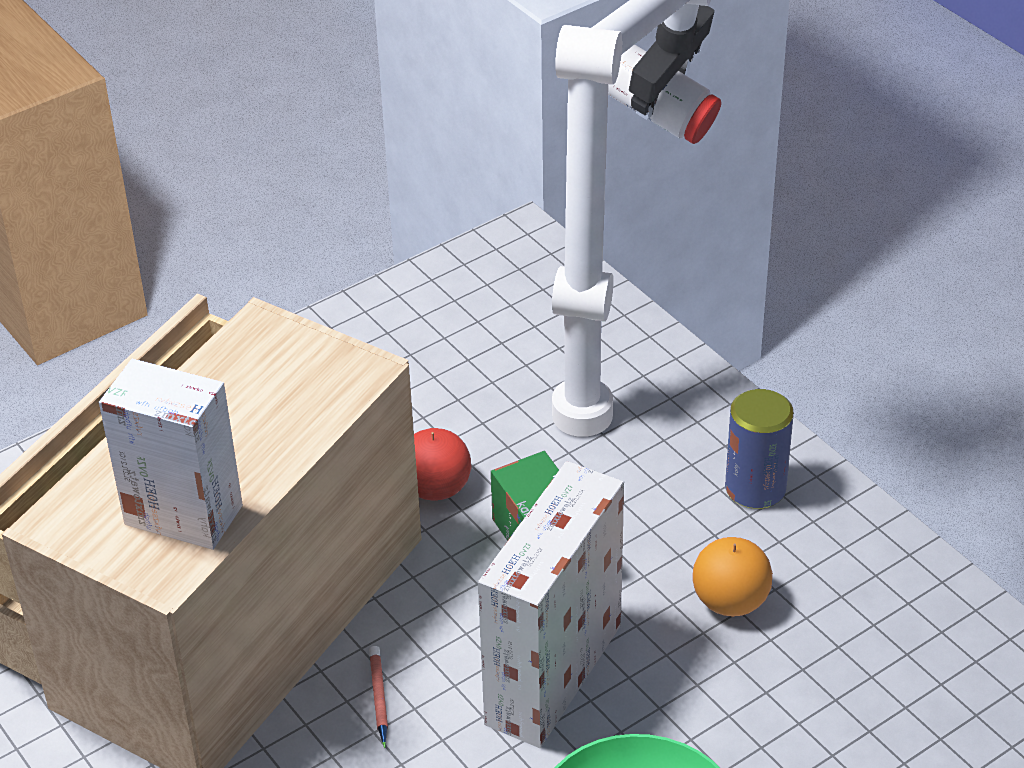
Question: Please tell me the depth of the box at 172,453 as seen from the camera. Tell me briefly.
Answer: Roughly 1.84 m from the viewpoint.

Question: Distance, the pen at 378,692 to the jar at 673,103? Tell me briefly.
Answer: 0.89 m

Question: Depth estimate for the pen at 378,692, please. Tell me briefly.
Answer: Around 2.10 m.

Question: Point 267,675: less than 4 m from camera? (Y/N)
Answer: Y

